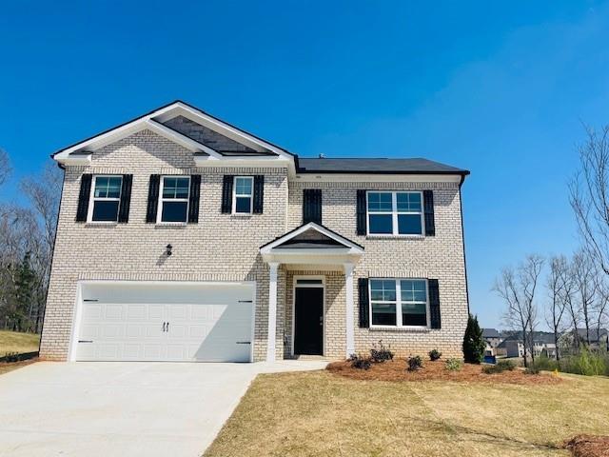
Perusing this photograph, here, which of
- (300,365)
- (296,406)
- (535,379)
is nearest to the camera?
(296,406)

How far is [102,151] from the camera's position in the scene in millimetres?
14711

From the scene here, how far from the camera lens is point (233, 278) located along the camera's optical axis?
44.3ft

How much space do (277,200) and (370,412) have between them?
852cm

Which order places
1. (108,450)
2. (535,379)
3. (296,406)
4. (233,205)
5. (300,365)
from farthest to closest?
(233,205) → (300,365) → (535,379) → (296,406) → (108,450)

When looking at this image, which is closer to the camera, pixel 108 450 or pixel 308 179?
pixel 108 450

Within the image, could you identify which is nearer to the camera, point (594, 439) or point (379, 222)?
point (594, 439)

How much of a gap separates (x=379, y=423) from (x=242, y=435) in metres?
2.05

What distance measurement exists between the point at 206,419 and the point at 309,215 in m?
9.53

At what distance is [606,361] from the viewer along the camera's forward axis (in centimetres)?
1410

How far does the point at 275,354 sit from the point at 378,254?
4968 mm

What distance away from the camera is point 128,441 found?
5645 millimetres

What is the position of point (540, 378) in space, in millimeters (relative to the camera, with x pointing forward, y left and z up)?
(10477, -5827, -3693)

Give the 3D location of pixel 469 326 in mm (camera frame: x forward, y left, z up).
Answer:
(13836, -5372, -3174)

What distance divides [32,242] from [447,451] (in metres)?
38.5

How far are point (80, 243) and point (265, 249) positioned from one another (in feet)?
20.5

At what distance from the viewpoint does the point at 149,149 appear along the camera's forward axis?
14.7 metres

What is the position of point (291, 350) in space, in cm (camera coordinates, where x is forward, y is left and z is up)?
(1427, 43, -410)

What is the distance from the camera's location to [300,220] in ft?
50.3

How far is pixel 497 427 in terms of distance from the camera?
6.29 meters

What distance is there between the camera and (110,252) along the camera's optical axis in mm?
13805

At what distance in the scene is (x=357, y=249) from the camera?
42.3 ft
